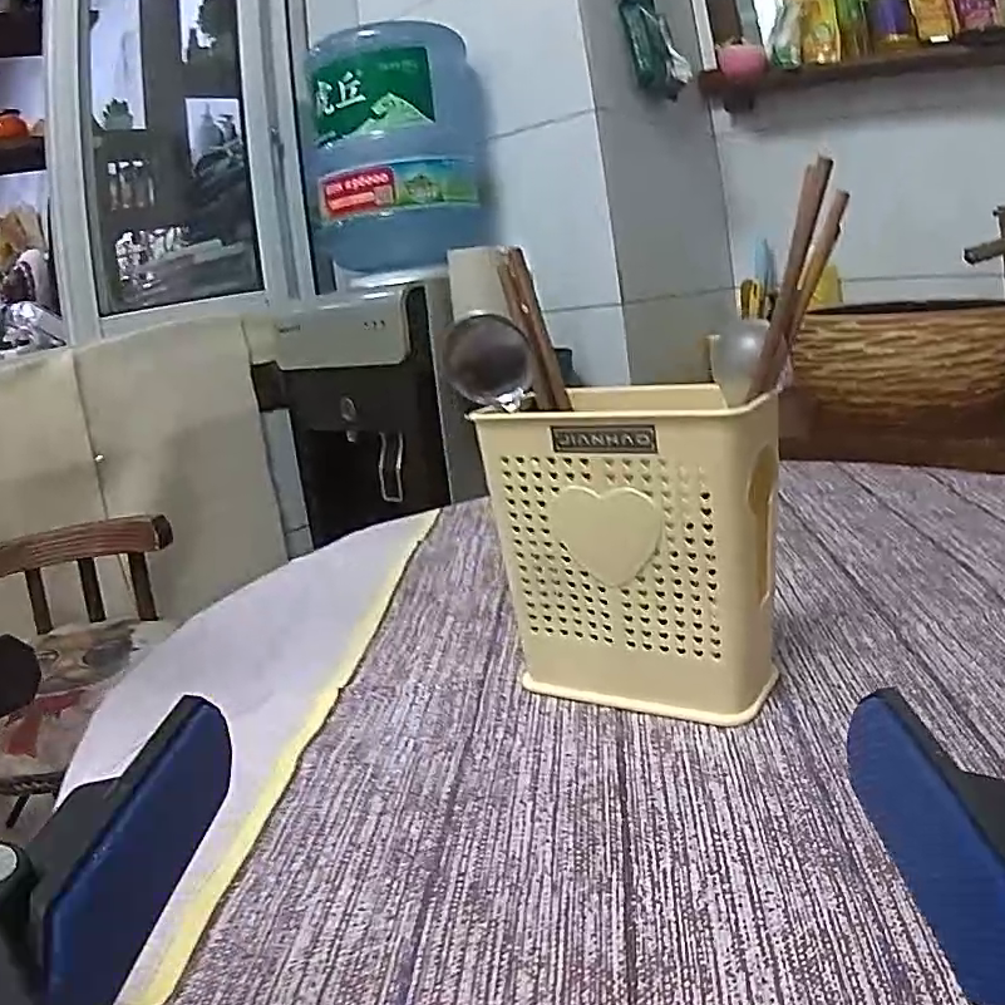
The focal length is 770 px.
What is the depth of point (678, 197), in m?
1.23
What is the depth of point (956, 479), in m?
0.66
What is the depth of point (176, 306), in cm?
112.2
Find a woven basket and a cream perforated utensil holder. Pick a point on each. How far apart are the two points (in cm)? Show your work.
Woven basket: pixel (886, 360), depth ≈ 86.5 cm
Cream perforated utensil holder: pixel (635, 508), depth ≈ 34.4 cm
Difference in the image plane ≈ 41.2 cm
Depth difference = 86.5 - 34.4 = 52.1 cm
Distance = sqrt(difference in the image plane^2 + depth difference^2) = sqrt(41.2^2 + 52.1^2) = 66.4 cm
